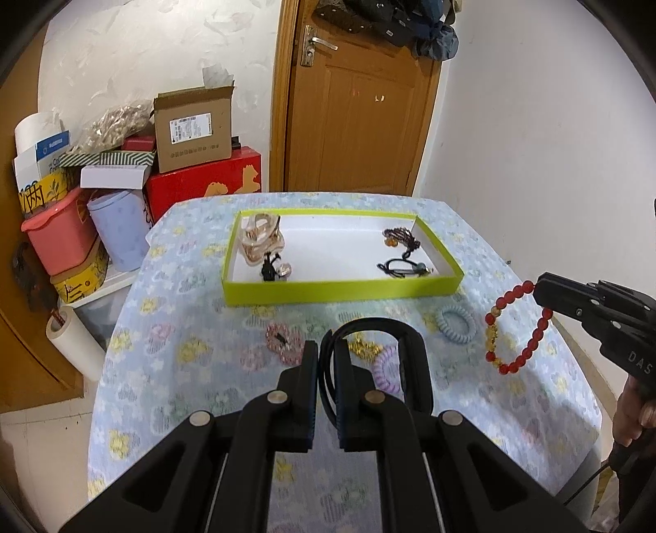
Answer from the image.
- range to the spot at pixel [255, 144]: 85.9cm
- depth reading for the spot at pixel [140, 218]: 58.2cm
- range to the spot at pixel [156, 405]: 15.8cm
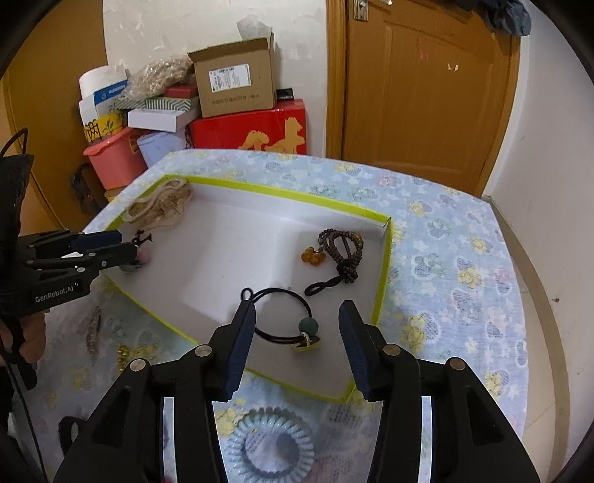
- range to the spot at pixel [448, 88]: 57.9cm
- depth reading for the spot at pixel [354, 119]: 75.0cm
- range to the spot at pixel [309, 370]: 13.4cm
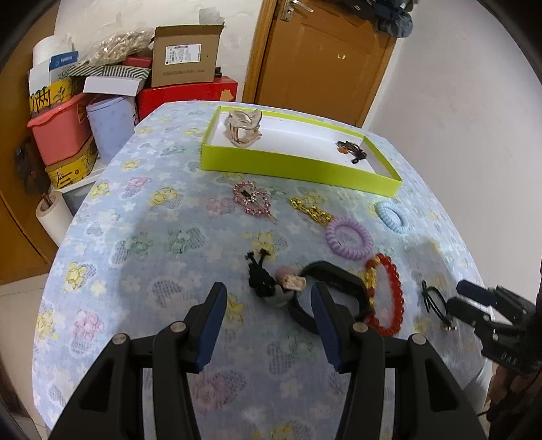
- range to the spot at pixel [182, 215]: 18.0cm
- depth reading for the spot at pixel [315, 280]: 16.4cm
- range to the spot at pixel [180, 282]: 14.0cm
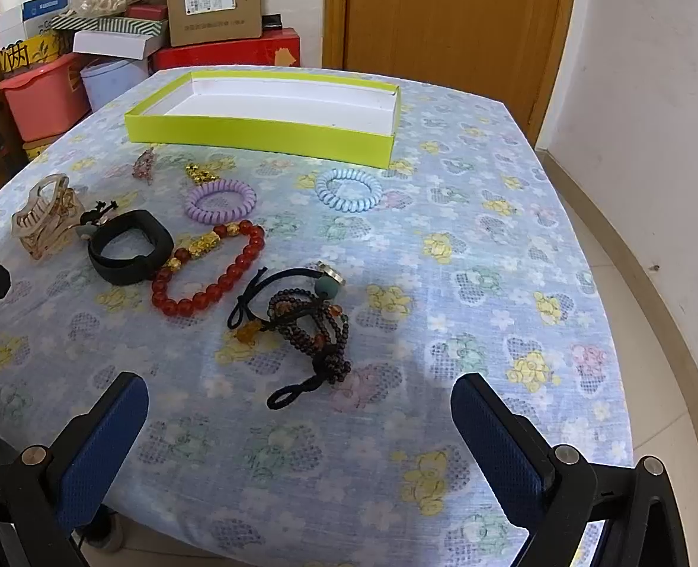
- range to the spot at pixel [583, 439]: 16.3cm
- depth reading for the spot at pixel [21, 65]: 50.8cm
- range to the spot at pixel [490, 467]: 8.3cm
